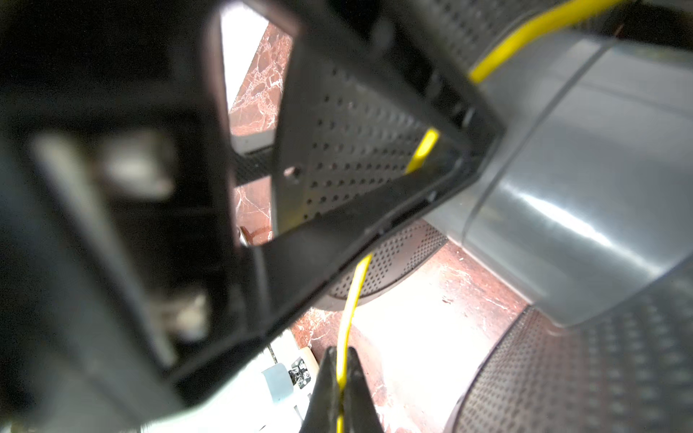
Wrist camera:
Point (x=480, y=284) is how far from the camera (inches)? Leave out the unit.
7.5

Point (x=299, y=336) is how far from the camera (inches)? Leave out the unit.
11.9

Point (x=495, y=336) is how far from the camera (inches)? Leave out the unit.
7.2

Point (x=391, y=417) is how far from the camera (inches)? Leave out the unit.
8.8

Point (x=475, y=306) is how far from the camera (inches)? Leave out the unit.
7.5

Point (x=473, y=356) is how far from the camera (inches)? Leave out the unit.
7.5

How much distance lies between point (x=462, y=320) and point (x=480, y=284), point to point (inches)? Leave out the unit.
1.2

